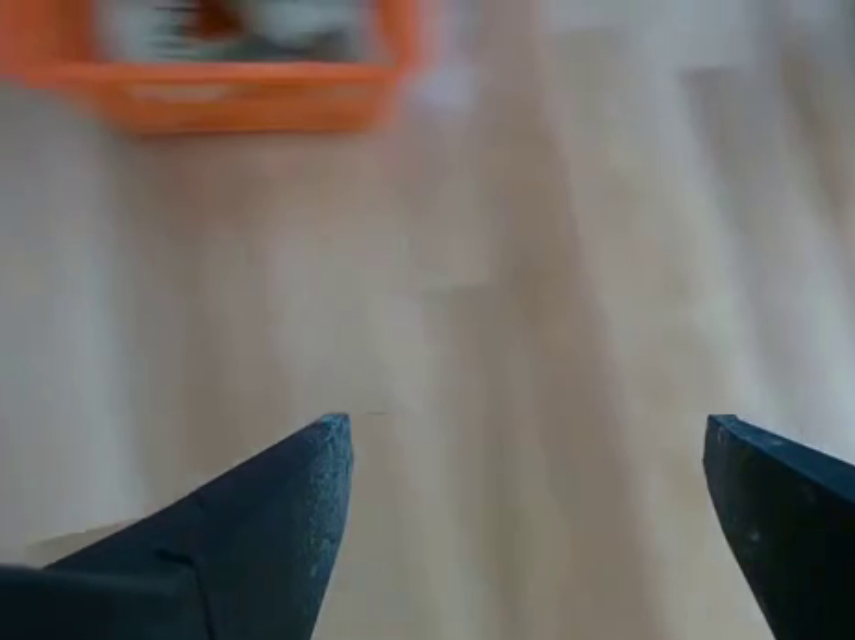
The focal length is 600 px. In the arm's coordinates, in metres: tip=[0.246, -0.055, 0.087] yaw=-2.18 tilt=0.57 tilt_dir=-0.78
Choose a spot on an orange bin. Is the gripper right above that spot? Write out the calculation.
Orange bin: pixel (32, 36)
Spot straight below the gripper: (476, 444)
Offset right in the picture ≈ -0.128 m
Offset up in the picture ≈ 0.108 m
Picture right, in the arm's axes = (cos(yaw), sin(yaw)) = (cos(-2.18), sin(-2.18)) = (-0.572, -0.820)
Picture up, in the arm's axes = (-sin(yaw), cos(yaw)) = (0.820, -0.572)
Move = offset right × picture right + offset up × picture up = -0.128 × (-0.572, -0.820) + 0.108 × (0.820, -0.572) = (0.162, 0.043) m
Target = tip + move = (0.246, -0.055) + (0.162, 0.043) = (0.408, -0.012) m
Length of the move = √(0.162² + 0.043²) = 0.168 m
Lined up (within 0.02 m)? 0.168 ≥ 0.02, so no
